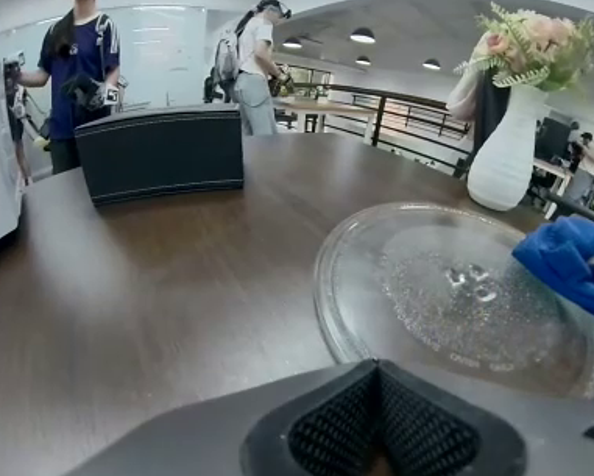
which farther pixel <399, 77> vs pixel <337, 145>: Pixel <399, 77>.
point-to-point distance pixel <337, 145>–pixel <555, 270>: 517 mm.
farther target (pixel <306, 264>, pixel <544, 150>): Pixel <544, 150>.
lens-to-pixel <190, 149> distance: 278 mm.
